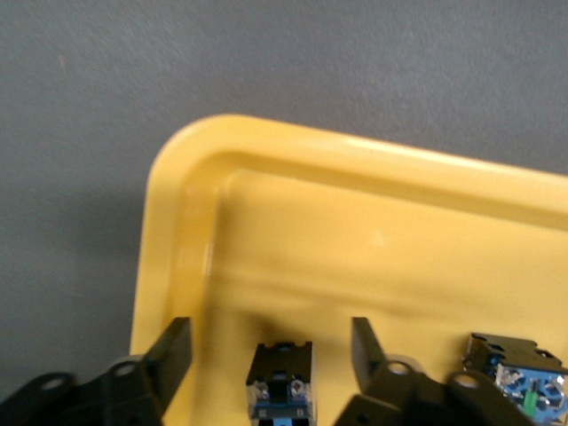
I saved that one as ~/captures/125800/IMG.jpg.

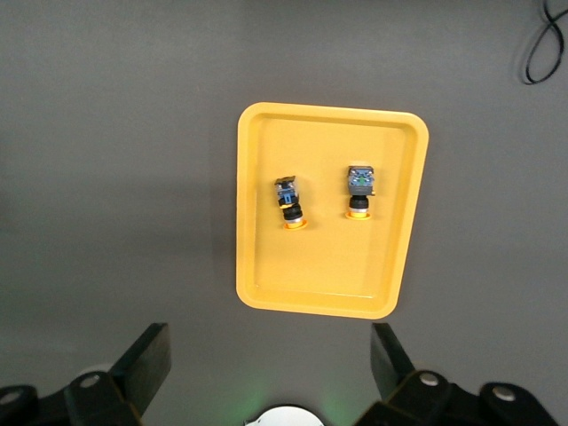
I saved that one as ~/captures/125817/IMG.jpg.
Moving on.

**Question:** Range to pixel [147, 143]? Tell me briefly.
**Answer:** Maybe 0.533 meters.

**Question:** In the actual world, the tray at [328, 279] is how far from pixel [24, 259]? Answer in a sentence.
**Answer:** That's roughly 0.553 meters.

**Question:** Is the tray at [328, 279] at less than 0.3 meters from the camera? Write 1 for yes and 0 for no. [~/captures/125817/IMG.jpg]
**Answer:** 0

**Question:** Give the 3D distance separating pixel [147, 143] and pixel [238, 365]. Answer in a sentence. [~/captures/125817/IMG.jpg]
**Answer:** I'd say 0.445 meters.

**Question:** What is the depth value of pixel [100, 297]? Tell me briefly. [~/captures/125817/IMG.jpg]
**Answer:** About 0.638 meters from the camera.

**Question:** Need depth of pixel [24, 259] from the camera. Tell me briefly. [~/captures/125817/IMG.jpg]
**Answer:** Looks like 0.623 meters.

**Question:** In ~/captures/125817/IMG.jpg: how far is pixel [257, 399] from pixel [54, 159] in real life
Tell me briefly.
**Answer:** 0.577 meters

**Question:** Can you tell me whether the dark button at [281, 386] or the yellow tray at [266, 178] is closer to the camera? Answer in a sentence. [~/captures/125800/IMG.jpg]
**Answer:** The dark button is nearer.

